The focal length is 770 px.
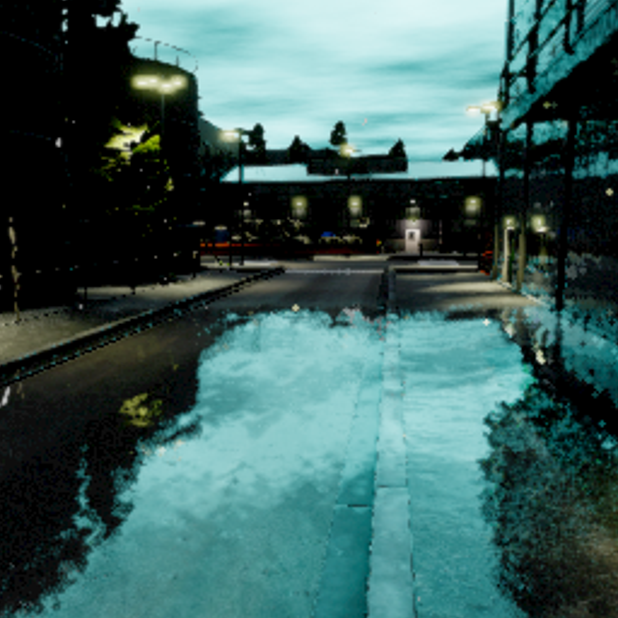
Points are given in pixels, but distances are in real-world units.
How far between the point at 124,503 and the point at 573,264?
1985cm

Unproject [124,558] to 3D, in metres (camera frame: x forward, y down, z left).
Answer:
(6.52, 2.24, 1.65)

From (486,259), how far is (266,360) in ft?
102

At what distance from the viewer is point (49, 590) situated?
19.3 feet

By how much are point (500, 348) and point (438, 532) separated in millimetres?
11383

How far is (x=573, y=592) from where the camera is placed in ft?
21.7

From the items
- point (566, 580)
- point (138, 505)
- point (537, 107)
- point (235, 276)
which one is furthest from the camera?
point (235, 276)

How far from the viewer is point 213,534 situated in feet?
23.4

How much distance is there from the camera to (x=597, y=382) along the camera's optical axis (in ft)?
47.1

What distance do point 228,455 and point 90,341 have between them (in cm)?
1048

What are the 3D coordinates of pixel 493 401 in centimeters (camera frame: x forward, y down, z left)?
(1377, 170, -314)

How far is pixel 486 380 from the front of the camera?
15632 mm

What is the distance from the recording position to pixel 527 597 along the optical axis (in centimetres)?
653

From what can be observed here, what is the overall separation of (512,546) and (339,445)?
3213 mm

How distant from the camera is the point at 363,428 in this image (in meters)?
11.0

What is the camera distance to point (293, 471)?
914 centimetres

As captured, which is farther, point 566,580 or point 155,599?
point 566,580

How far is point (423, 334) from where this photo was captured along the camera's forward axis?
23.1 m

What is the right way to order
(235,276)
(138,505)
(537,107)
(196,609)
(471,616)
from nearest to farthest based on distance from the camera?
(196,609), (471,616), (138,505), (537,107), (235,276)

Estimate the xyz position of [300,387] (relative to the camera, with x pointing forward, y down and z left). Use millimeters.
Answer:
(14182, 1515, 211)

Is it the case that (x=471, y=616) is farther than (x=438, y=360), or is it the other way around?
(x=438, y=360)

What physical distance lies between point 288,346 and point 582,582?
12859mm

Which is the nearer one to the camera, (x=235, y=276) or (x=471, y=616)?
(x=471, y=616)
